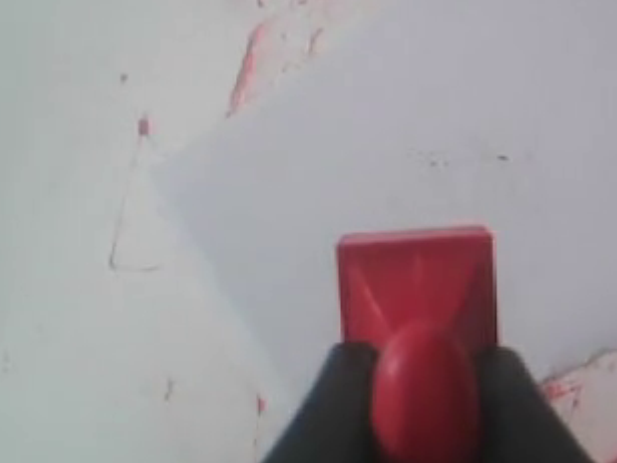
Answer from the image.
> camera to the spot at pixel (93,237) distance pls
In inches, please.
10.7 inches.
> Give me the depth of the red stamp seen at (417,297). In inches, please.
4.5 inches.
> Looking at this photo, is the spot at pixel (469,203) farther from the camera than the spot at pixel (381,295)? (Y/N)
Y.
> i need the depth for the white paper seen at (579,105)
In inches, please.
9.5 inches.
